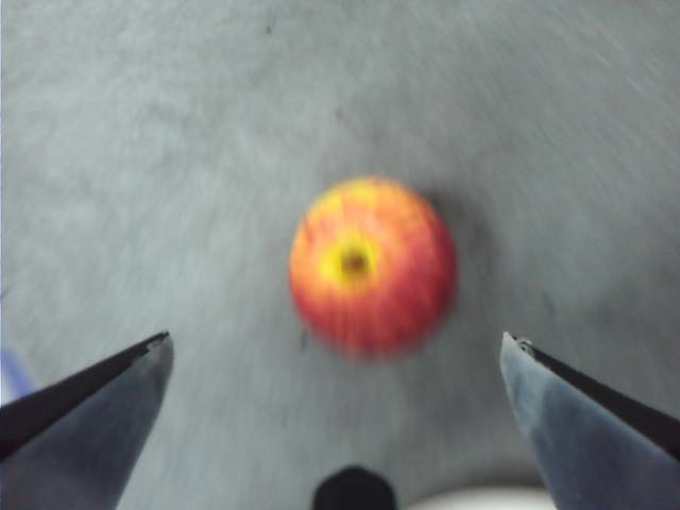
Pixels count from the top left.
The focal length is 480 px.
Where along the depth axis is the apple @ column 372, row 266, counting from the camera?
A) 0.05 meters B) 0.36 meters C) 0.09 meters D) 0.18 meters
D)
Range to the spot at column 164, row 347?
A) 0.12 meters B) 0.05 meters
A)
what is distance of the spot at column 625, row 61 to the camera
A) 0.23 meters B) 0.14 meters
A)
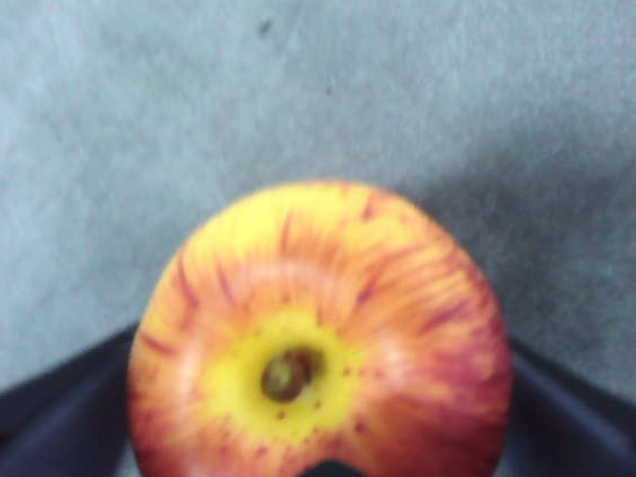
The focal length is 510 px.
Where along the depth axis is the apple @ column 323, row 348, counting from the camera?
A) 0.05 meters B) 0.08 meters C) 0.03 meters
B)
Range to the spot at column 448, row 132?
A) 0.30 meters B) 0.20 meters C) 0.43 meters D) 0.14 meters
D)
what is distance of the spot at column 234, row 76 to the camera
A) 0.05 meters B) 0.15 meters C) 0.08 meters
B)
